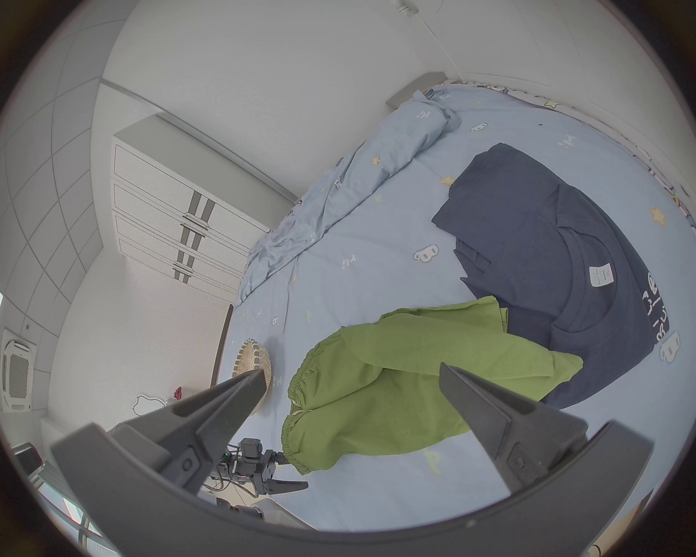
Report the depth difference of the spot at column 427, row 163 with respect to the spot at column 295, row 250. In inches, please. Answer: -13.9 in
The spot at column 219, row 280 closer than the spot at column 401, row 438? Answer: no
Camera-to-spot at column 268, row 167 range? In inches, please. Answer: 56.6 in
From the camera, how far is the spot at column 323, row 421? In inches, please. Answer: 10.4 in
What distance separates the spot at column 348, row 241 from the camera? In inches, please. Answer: 22.4 in
